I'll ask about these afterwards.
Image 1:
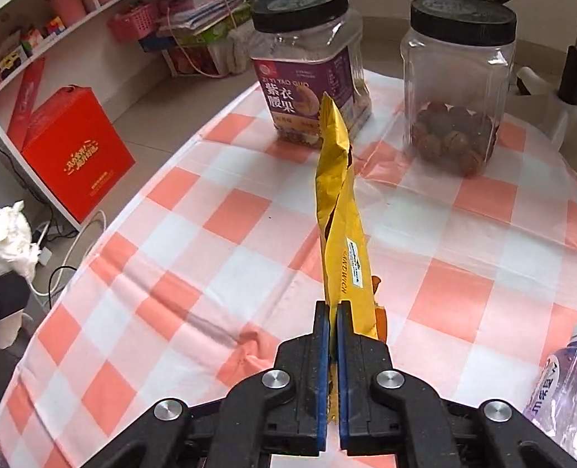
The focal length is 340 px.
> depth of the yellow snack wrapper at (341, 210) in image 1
approx. 0.123 meters
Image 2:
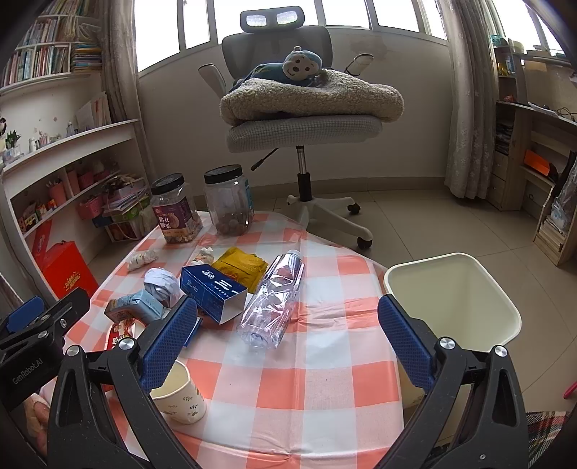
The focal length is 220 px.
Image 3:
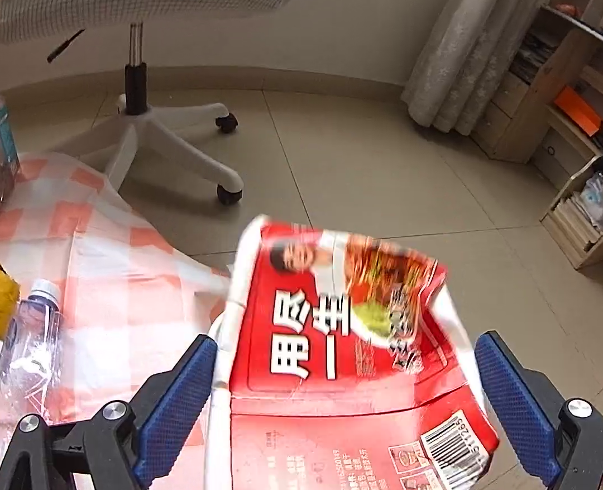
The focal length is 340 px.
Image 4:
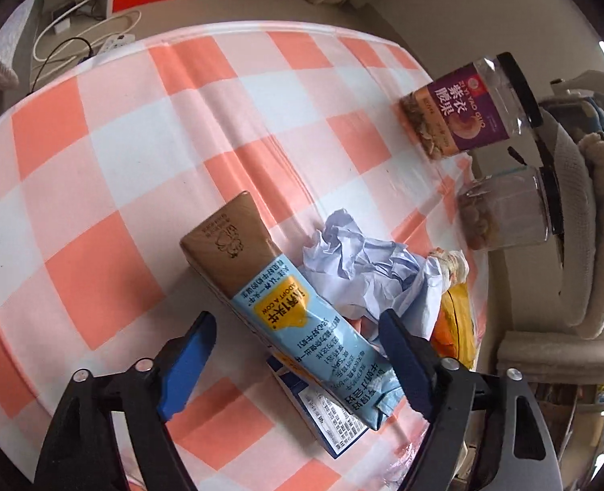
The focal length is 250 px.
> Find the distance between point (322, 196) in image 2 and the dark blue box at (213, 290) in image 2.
approx. 1.159 meters
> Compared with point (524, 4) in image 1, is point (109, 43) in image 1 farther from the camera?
yep
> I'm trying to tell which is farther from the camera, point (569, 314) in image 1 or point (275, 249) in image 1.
point (275, 249) in image 1
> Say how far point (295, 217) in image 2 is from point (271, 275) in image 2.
approx. 0.607 meters
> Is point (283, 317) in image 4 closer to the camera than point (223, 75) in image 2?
yep
